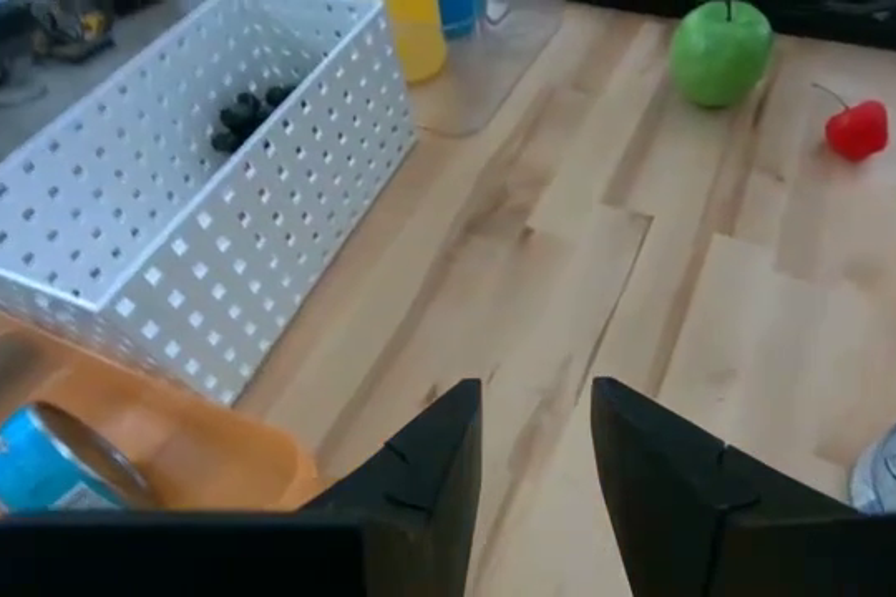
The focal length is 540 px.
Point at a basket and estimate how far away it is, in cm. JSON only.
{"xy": [133, 224], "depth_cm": 39.2}
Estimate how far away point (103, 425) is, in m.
0.34
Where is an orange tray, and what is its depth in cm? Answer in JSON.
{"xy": [223, 463], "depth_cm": 32.4}
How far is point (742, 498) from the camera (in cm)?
6.1
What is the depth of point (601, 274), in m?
0.38
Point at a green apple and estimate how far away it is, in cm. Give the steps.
Pixel: (724, 35)
Edge pixels: (674, 38), (766, 68)
Span in pixels = √((766 - 674)² + (68 - 38)²) = 97 px
Real span ≈ 7.7 cm
Distance from the camera = focal length · real span / span in pixels = 540 · 7.7 / 97 = 42.9 cm
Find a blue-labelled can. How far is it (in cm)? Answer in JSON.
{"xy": [42, 465], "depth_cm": 24.7}
